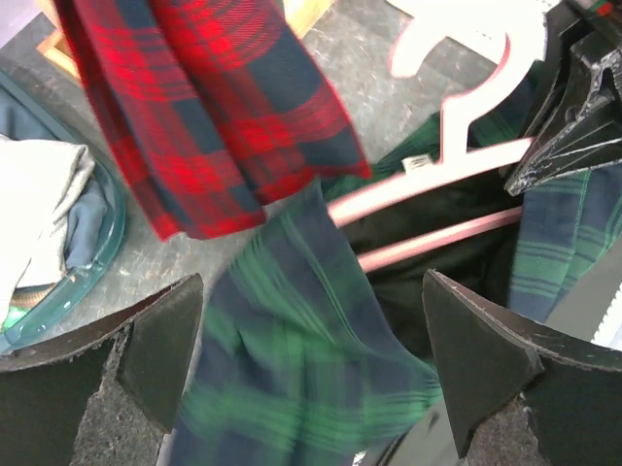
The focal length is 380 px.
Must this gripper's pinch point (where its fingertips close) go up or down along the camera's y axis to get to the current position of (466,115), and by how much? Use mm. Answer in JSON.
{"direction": "up", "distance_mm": 89}

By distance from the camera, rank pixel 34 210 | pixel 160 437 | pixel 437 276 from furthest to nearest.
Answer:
pixel 34 210
pixel 437 276
pixel 160 437

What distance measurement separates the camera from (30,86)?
1.677 ft

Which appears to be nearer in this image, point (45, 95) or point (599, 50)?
point (599, 50)

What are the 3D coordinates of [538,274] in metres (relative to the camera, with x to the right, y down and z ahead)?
(0.160, 0.029, 0.271)

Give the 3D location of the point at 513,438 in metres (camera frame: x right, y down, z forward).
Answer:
(0.041, 0.043, 0.079)

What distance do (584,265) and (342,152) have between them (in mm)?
203

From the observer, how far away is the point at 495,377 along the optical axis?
0.283 feet

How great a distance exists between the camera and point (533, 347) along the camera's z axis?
0.076 metres

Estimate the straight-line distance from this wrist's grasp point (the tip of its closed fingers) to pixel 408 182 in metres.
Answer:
0.139

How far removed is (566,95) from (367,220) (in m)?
0.223

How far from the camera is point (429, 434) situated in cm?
39.6

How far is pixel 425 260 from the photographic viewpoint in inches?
14.82

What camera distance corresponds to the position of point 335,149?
0.255 m

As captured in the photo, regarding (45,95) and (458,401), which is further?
(45,95)

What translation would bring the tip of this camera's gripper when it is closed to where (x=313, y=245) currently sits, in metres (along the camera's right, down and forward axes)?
(0.000, -0.012, 0.107)

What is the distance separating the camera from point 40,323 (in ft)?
1.174

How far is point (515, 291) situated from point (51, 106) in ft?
1.920

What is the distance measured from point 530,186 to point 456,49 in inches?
12.52

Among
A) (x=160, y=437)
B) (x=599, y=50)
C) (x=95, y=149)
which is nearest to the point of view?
(x=160, y=437)

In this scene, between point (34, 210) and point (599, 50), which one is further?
point (34, 210)

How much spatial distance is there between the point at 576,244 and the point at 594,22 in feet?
0.512

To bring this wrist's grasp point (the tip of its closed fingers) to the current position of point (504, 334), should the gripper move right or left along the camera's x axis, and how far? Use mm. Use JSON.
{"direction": "right", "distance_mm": 44}

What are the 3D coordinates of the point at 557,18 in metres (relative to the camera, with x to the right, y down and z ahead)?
(0.131, -0.118, 0.205)

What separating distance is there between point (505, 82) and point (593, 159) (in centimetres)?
10.1

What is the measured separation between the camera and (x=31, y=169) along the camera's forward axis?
363mm

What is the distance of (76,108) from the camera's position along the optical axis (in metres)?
0.498
